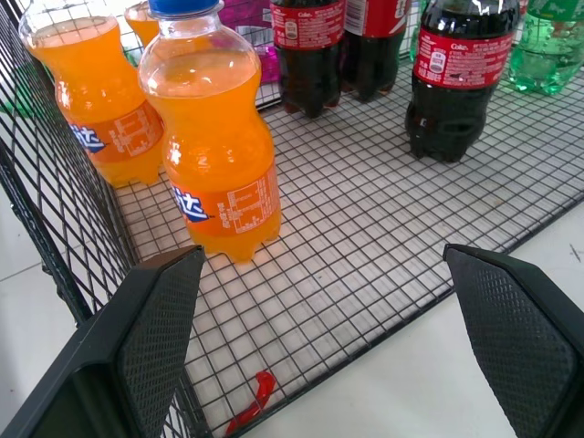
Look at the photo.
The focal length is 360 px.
Which is closer: point (551,101), the orange soda bottle seen at (213,137)? Reply in plain English.

The orange soda bottle seen at (213,137).

the depth at point (86,162)? Reply in plain English.

Depth: 11.3 in.

What's the range from the camera to point (307,105)? Reply in plain English.

It's 13.3 in away.

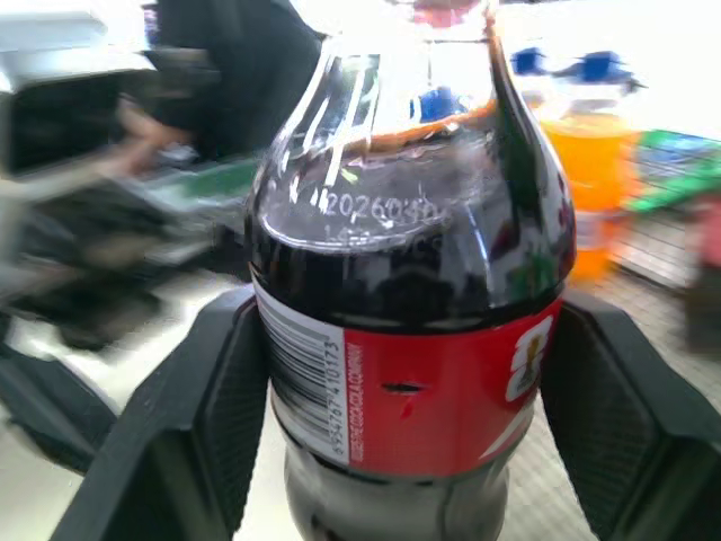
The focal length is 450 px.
Which is closer: point (610,207), the bottle seen at (417,339)? Reply in plain English.

The bottle seen at (417,339).

the depth at point (616,89)? Reply in plain English.

Depth: 11.0 in.

What's the range from the camera to point (366,382)? Reply in plain English.

It's 2.6 in away.

